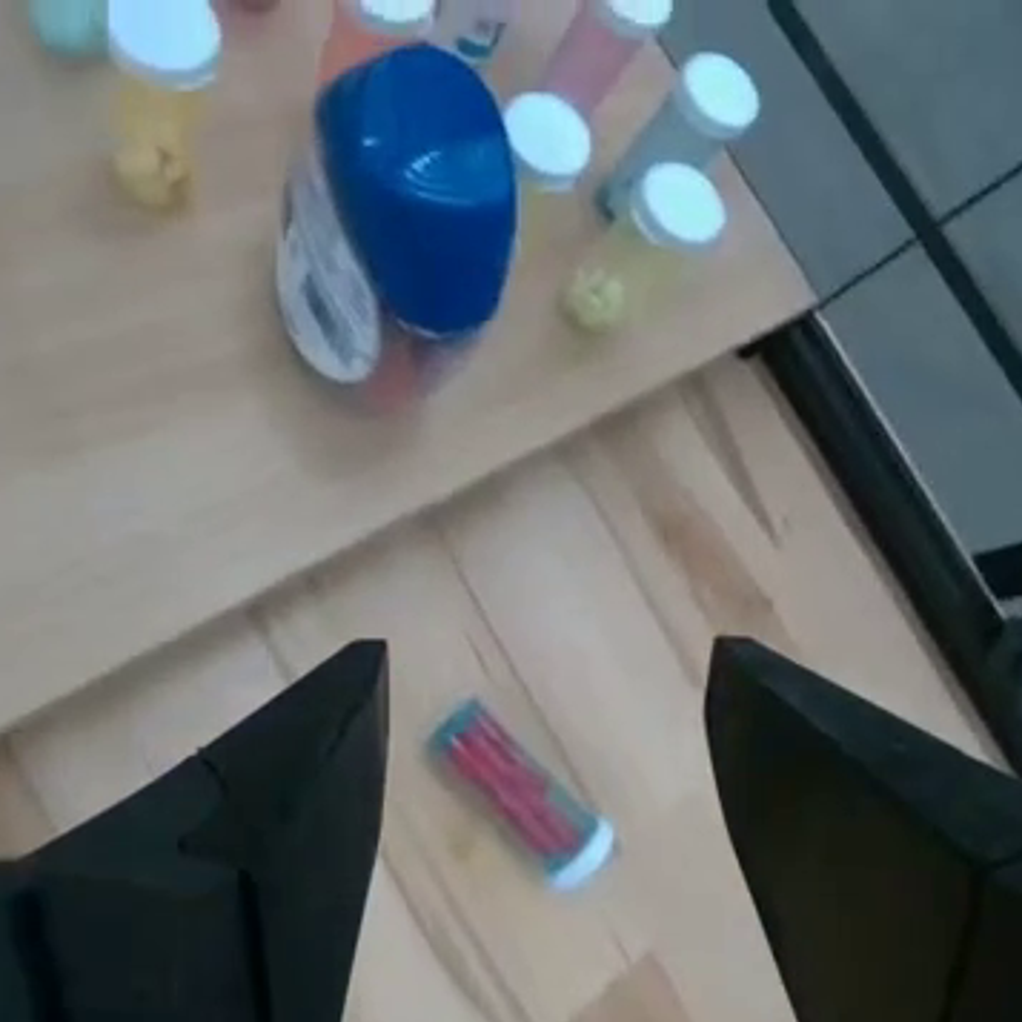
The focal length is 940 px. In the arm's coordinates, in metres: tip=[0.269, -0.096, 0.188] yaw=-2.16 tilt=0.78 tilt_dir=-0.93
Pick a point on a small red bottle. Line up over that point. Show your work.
Small red bottle: pixel (516, 794)
Spot straight below the gripper: (323, 784)
Error right in the picture: about 0.067 m
Error up in the picture: about 0.002 m
Picture right, in the arm's axes = (cos(yaw), sin(yaw)) = (cos(-2.16), sin(-2.16)) = (-0.556, -0.831)
Picture up, in the arm's axes = (-sin(yaw), cos(yaw)) = (0.831, -0.556)
Move = error right * picture right + error up * picture up = 0.067 * (-0.556, -0.831) + 0.002 * (0.831, -0.556) = (-0.036, -0.057) m
Target = tip + move = (0.269, -0.096) + (-0.036, -0.057) = (0.233, -0.153) m
Distance to move = sqrt((-0.036)^2 + (-0.057)^2) = 0.067 m
Already lined up (within 0.02 m)? 0.067 >= 0.02, so no
